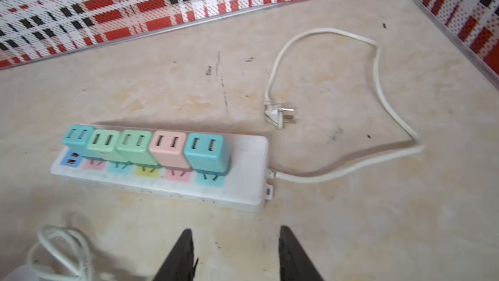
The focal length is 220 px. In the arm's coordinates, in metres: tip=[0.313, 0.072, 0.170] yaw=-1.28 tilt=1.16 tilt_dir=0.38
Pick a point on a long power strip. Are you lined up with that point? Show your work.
Long power strip: at (247, 176)
Spot straight below the gripper: (263, 279)
Offset right in the image: about -0.006 m
Offset up in the image: about 0.086 m
Image right, in the arm's axes = (cos(yaw), sin(yaw)) = (cos(-1.28), sin(-1.28)) = (0.287, -0.958)
Image up, in the arm's axes = (-sin(yaw), cos(yaw)) = (0.958, 0.287)
Move = offset right * image right + offset up * image up = -0.006 * (0.287, -0.958) + 0.086 * (0.958, 0.287) = (0.081, 0.030) m
Goal = tip + move = (0.313, 0.072) + (0.081, 0.030) = (0.394, 0.102) m
Length of the move = sqrt(0.081^2 + 0.030^2) = 0.086 m
Lined up (within 0.02 m)? 0.086 >= 0.02, so no
